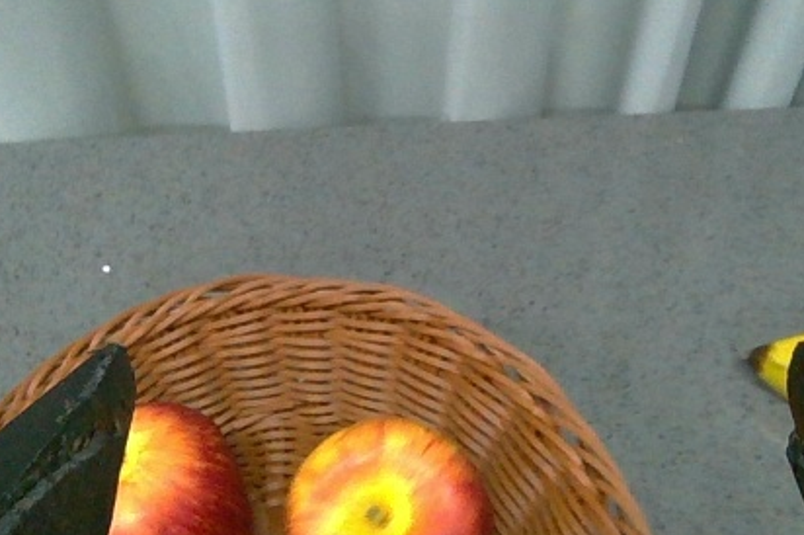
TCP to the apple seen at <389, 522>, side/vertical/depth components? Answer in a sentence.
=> Your fingertips get to the apple seen at <389, 522> if you move the hand 0.005 meters to the left, 0.140 meters down and 0.081 meters forward.
